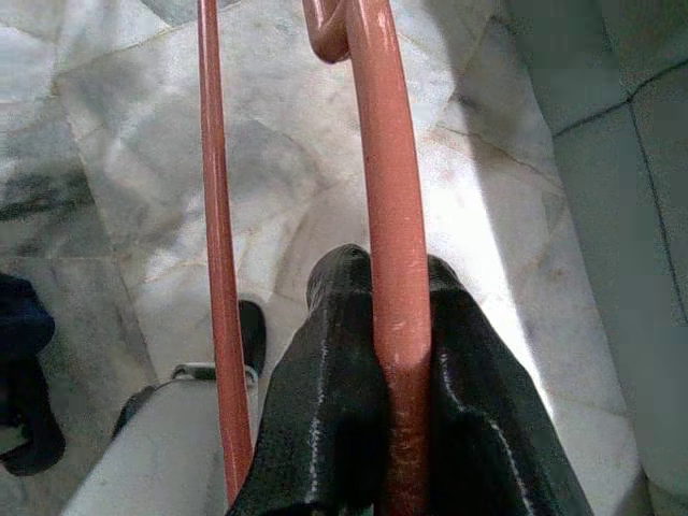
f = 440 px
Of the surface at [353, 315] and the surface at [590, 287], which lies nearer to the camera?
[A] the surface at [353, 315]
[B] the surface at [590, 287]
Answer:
A
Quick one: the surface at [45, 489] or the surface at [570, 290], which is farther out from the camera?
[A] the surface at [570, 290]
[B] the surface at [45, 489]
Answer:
A
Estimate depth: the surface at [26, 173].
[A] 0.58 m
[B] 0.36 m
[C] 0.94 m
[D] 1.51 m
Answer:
A
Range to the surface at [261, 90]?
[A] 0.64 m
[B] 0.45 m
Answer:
A
